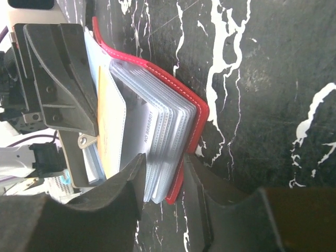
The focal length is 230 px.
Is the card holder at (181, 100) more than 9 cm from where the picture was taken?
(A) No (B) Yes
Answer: (B) Yes
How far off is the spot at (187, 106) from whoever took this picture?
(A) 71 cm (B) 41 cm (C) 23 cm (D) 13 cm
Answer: (D) 13 cm
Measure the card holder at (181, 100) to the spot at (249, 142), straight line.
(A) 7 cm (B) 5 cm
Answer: (B) 5 cm
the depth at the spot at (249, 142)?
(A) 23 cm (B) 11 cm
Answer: (B) 11 cm
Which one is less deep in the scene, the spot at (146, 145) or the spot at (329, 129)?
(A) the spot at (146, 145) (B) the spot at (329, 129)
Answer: (B) the spot at (329, 129)
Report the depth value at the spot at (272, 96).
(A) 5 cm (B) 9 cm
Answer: (B) 9 cm
